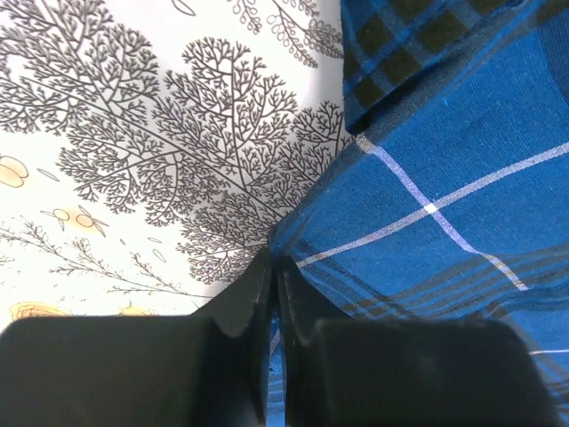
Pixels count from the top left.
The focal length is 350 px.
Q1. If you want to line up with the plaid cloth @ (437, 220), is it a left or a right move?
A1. Right

